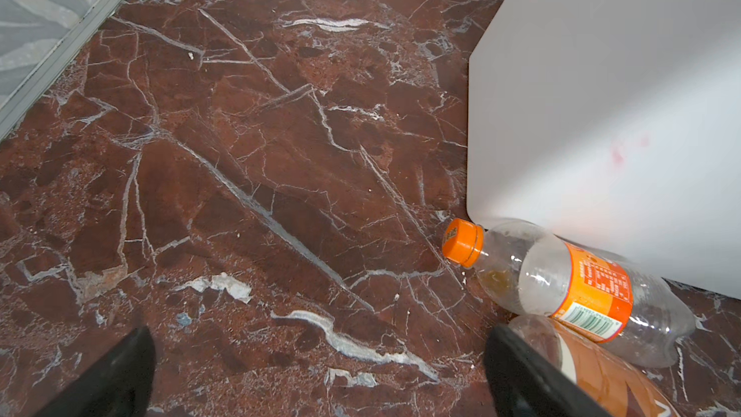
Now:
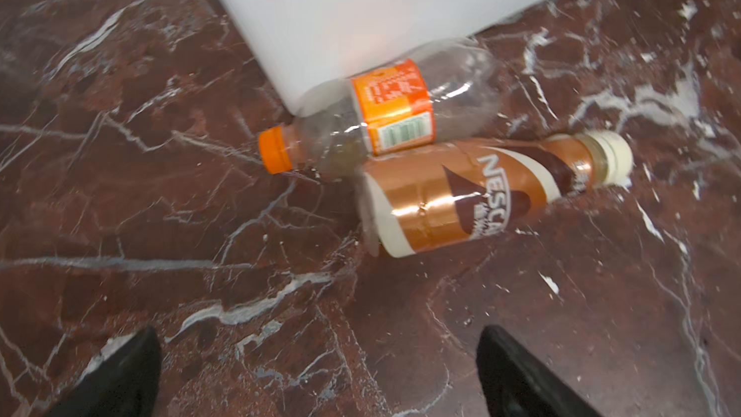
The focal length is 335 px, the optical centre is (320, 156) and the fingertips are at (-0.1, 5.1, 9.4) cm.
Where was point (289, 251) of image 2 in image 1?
[412, 326]
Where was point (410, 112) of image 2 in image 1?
[607, 311]
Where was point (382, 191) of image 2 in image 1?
[573, 363]
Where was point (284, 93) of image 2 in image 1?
[485, 200]
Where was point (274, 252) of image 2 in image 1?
[398, 315]
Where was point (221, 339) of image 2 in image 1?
[319, 353]
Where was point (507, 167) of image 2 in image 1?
out of view
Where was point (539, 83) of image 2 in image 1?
[682, 358]
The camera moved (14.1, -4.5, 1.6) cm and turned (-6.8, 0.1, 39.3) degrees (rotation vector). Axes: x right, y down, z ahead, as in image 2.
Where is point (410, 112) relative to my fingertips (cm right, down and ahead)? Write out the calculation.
Match in image 1: (607, 311)
Lens distortion: small
With the camera's turn undone = (607, 311) rotated by (6.8, -0.1, -39.3) degrees = (623, 58)
Shift in x = 623 - 410 = 213 px
Pixels from centre = 623 - 320 = 303 px
Depth = (focal length * move right - pixels from centre * move ahead) / shift = (335 * 14.1 - 303 * 1.6) / 213 = (4723.5 - 484.8) / 213 = 4238.7 / 213 = 19.9 cm
Right of the camera = (x - centre x) * depth / focal length = (410 - 320) * 19.9 / 335 = 5.3 cm
Down from the camera = (y - centre y) * depth / focal length = (112 - 156) * 19.9 / 335 = -2.6 cm
Offset = (right, down, depth) - fingertips = (5.3, -2.6, 19.9) - (-0.1, 5.1, 9.4) = (5.4, -7.7, 10.5) cm
Between the fingers? no
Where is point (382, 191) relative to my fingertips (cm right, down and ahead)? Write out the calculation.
Match in image 1: (573, 363)
Lens distortion: small
With the camera's turn undone = (573, 363) rotated by (6.8, -0.1, -39.3) degrees = (623, 120)
Shift in x = 623 - 382 = 241 px
Pixels from centre = 623 - 320 = 303 px
Depth = (focal length * move right - pixels from centre * move ahead) / shift = (335 * 14.1 - 303 * 1.6) / 241 = (4723.5 - 484.8) / 241 = 4238.7 / 241 = 17.6 cm
Right of the camera = (x - centre x) * depth / focal length = (382 - 320) * 17.6 / 335 = 3.3 cm
Down from the camera = (y - centre y) * depth / focal length = (191 - 156) * 17.6 / 335 = 1.8 cm
Offset = (right, down, depth) - fingertips = (3.3, 1.8, 17.6) - (-0.1, 5.1, 9.4) = (3.4, -3.3, 8.2) cm
Between the fingers? no
